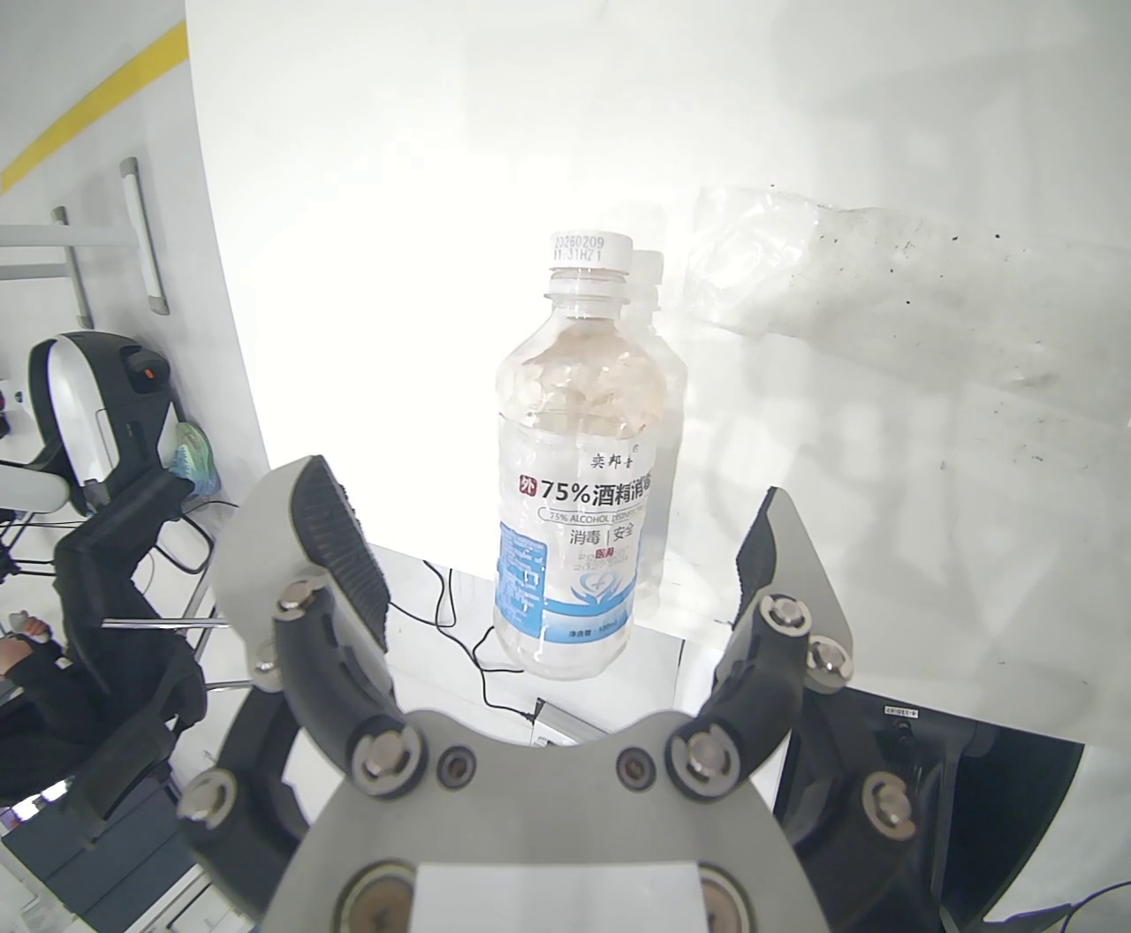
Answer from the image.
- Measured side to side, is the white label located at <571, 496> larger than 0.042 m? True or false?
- true
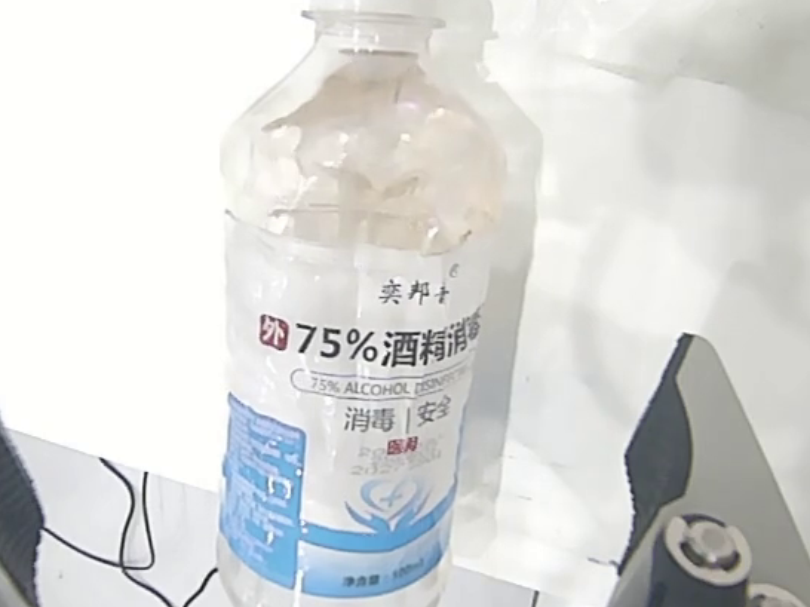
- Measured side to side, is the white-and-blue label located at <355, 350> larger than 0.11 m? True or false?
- false
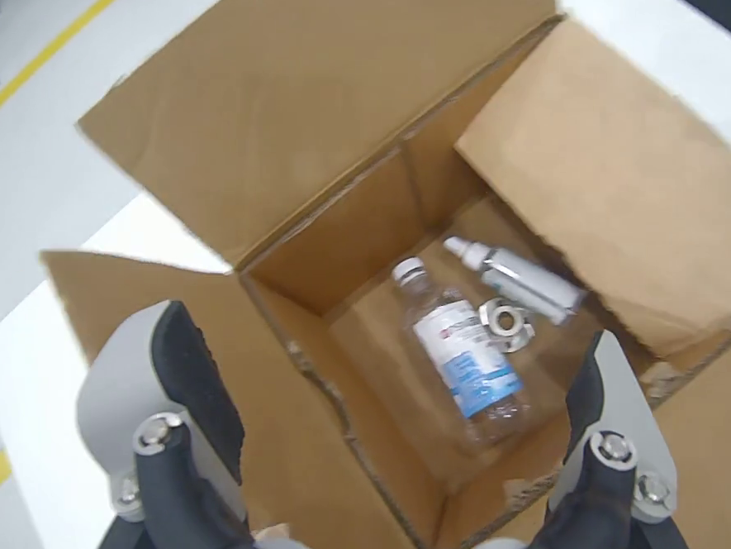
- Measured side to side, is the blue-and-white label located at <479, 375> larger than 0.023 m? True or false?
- true
